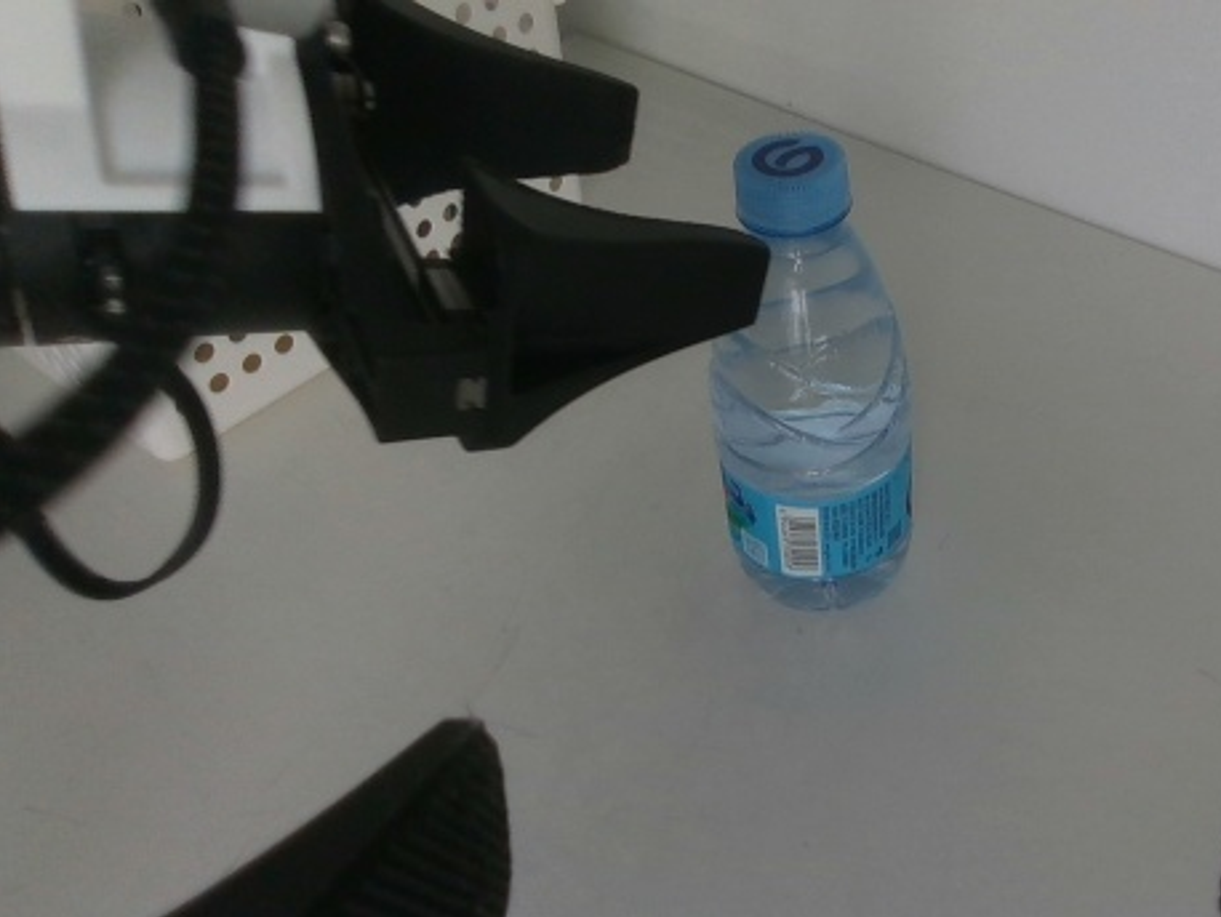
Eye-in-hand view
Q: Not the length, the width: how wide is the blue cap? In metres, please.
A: Approx. 0.031m.
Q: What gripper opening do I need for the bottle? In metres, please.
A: Approx. 0.060m.
